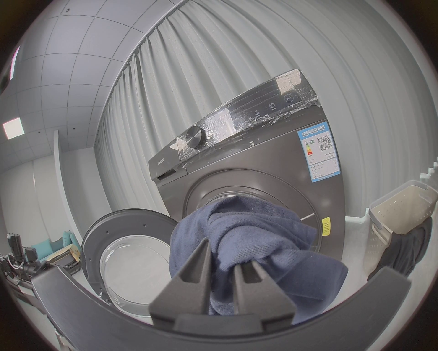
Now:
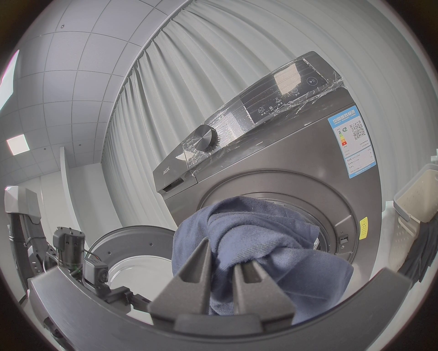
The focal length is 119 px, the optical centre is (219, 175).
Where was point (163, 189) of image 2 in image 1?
[157, 178]
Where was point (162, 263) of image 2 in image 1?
[155, 242]
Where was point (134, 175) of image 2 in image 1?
[128, 161]
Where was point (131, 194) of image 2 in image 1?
[123, 181]
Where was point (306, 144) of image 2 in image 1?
[276, 151]
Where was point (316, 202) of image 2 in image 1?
[282, 198]
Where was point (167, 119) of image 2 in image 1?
[164, 109]
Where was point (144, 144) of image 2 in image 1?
[139, 132]
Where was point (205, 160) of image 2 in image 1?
[194, 155]
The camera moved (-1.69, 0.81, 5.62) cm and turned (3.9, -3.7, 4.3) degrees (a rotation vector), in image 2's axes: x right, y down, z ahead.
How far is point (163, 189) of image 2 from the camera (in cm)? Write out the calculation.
Same point in image 1: (157, 178)
Lens distortion: too large to triangulate
Depth by eye ≈ 39.7 cm
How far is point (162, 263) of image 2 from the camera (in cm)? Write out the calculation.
Same point in image 1: (155, 242)
Lens distortion: too large to triangulate
Depth by eye ≈ 27.7 cm
